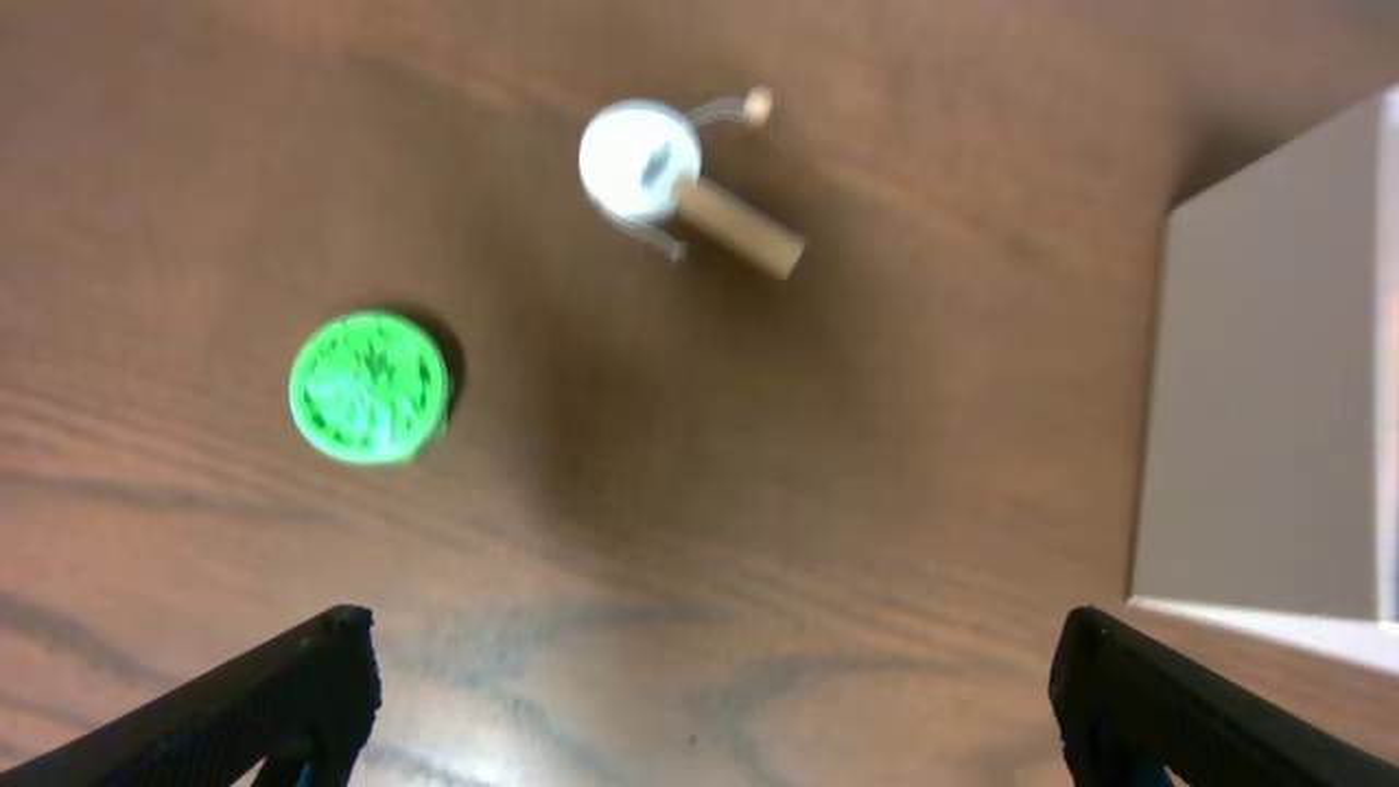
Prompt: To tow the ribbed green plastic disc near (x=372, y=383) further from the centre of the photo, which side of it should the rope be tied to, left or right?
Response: left

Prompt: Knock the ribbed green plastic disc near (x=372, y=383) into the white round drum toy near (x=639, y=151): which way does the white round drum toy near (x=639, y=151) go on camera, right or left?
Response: right

